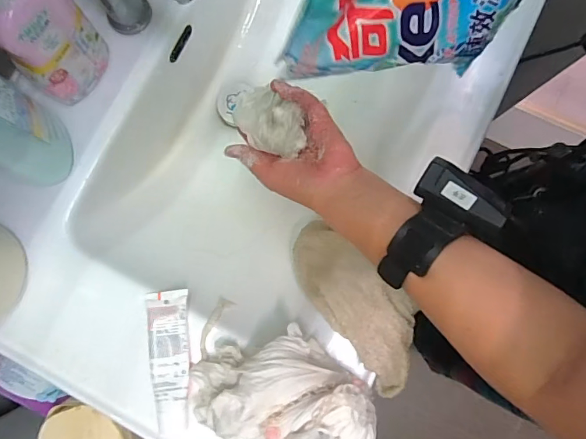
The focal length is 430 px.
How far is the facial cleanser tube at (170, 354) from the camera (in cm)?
43.9
